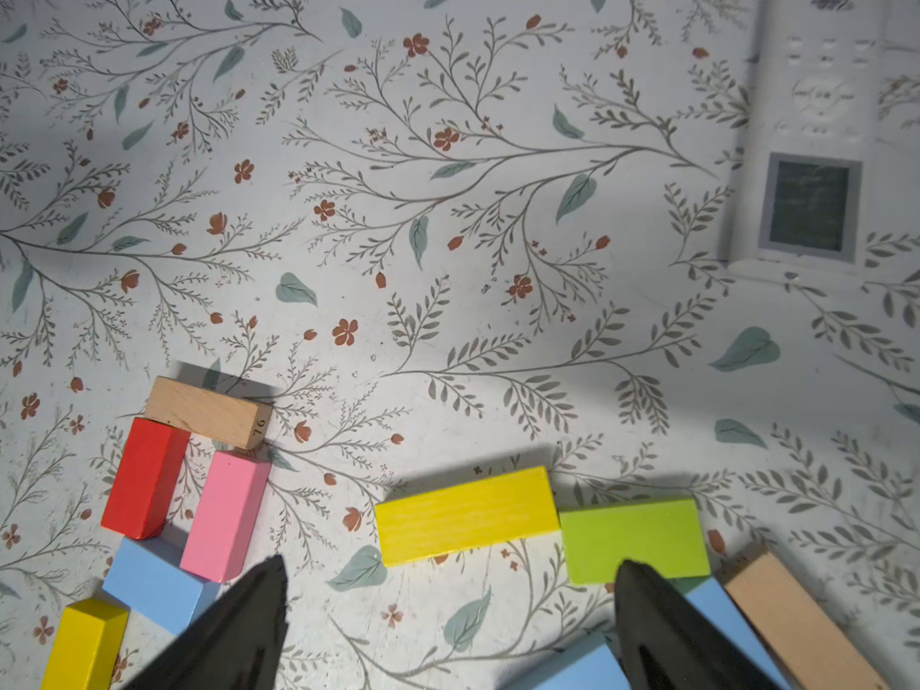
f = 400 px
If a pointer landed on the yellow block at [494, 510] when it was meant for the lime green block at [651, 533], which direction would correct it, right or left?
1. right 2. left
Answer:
1.
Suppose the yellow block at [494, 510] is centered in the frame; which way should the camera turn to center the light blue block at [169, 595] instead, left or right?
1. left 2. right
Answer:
1.
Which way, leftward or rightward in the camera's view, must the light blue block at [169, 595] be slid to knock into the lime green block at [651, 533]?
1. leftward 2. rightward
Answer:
2.
